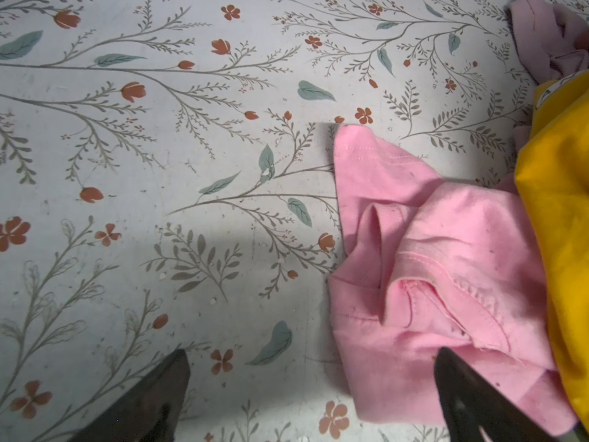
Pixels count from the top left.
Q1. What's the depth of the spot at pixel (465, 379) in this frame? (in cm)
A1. 7.2

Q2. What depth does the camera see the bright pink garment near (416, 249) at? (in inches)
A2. 5.4

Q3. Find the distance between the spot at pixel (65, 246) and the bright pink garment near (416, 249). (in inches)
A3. 7.6

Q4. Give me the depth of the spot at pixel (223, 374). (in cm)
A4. 13.5

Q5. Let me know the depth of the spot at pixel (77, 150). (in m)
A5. 0.161

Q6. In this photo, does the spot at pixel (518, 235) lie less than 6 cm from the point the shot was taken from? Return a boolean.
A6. False

